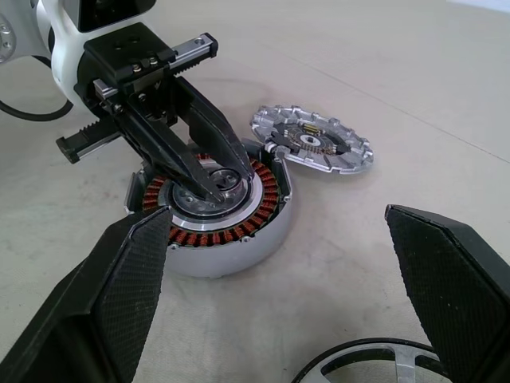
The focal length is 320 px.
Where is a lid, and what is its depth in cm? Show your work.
Location: (312, 140)
Edges: (253, 120), (373, 159)
Apparent size = √((373 - 253)² + (159 - 120)²) = 126 px
Real size ≈ 9.2 cm
Depth = focal length · real size / apparent size = 320 · 9.2 / 126 = 23.4 cm
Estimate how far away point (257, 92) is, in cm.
30.7
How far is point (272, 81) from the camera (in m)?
0.32
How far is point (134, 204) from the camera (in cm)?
17.7
